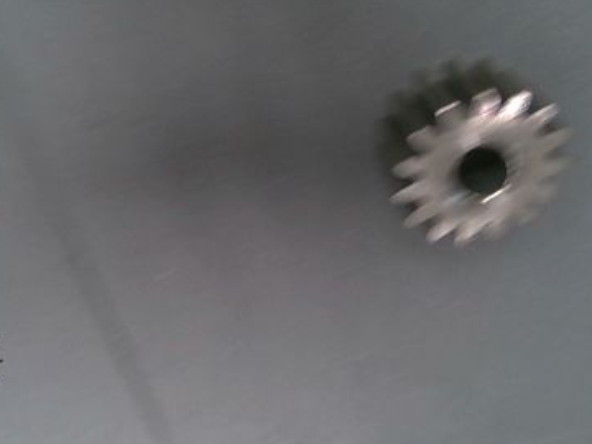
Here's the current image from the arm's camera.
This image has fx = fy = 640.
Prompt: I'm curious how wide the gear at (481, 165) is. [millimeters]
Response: Around 44 millimeters.

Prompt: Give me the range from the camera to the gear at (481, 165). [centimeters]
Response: Around 18.0 centimeters.

